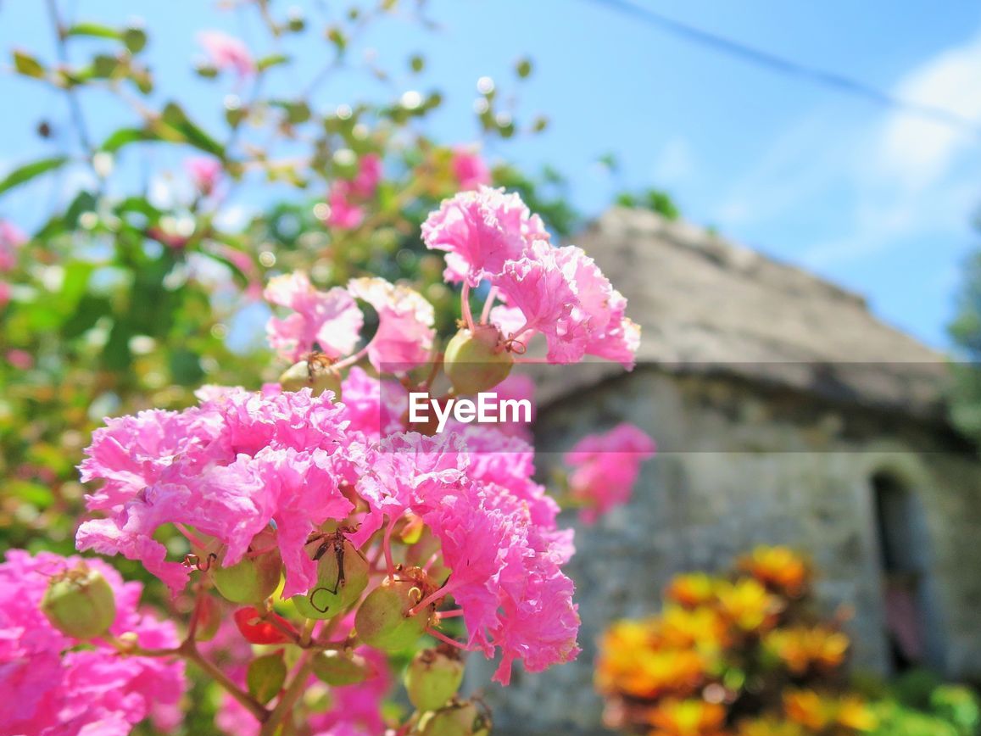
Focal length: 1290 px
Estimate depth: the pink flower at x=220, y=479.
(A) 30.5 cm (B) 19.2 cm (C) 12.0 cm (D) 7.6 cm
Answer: B
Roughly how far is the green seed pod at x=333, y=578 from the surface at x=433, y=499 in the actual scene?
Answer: 1.9 cm
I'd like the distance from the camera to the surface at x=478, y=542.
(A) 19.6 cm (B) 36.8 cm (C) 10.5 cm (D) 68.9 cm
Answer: A
